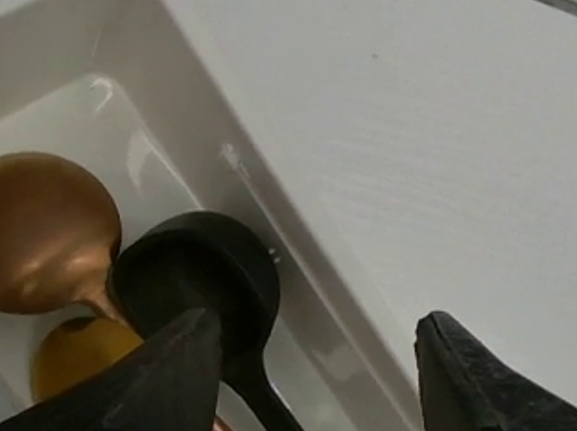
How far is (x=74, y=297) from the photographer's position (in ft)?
0.680

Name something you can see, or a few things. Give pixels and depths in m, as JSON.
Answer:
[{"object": "copper spoon", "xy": [21, 231], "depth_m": 0.205}, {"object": "black spoon", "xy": [196, 273], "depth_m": 0.208}, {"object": "gold spoon", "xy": [67, 356], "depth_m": 0.208}]

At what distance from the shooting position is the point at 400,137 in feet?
0.923

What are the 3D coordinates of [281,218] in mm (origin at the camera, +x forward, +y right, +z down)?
(203, -2, 1)

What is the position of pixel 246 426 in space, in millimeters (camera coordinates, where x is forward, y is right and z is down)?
(229, -13, 67)

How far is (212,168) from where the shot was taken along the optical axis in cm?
21.8

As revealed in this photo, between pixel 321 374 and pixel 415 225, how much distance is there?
0.072m

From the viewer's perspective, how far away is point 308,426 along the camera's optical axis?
9.47 inches

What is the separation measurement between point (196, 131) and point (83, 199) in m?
0.038

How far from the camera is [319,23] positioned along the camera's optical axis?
0.276 metres

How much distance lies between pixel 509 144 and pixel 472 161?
22 millimetres

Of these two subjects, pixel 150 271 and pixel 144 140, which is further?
pixel 144 140

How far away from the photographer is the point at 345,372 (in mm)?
225

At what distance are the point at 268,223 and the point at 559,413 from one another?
0.433 ft

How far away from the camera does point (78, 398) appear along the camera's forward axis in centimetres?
9.7

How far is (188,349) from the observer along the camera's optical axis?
0.394 feet

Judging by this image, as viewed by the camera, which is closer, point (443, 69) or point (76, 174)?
point (76, 174)
